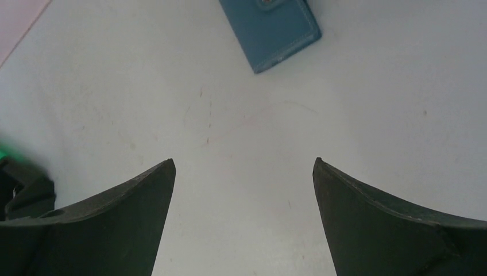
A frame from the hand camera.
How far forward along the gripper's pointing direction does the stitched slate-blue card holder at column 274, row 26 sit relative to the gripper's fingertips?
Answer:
14.9 cm
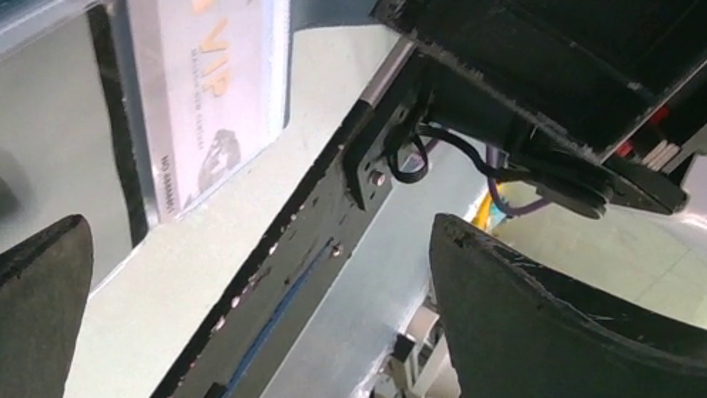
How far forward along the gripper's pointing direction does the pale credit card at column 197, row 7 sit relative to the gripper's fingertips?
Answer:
6.1 cm
